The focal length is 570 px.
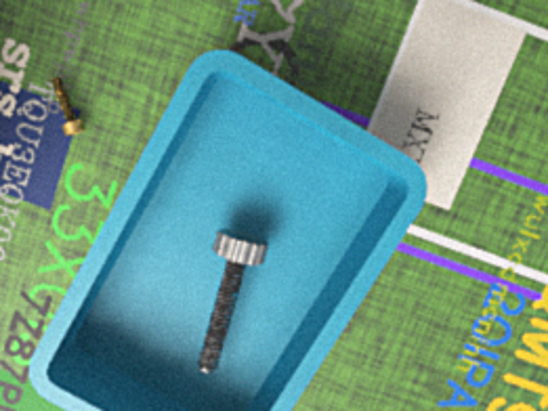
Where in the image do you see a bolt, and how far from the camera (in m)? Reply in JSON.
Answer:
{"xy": [238, 256], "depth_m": 0.191}

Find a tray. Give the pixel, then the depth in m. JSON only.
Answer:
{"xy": [177, 273], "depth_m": 0.211}

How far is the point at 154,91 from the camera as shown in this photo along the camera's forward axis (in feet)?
0.672

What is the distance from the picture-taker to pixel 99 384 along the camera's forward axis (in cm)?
19.9

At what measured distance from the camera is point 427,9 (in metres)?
0.203

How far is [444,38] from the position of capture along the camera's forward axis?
205 mm
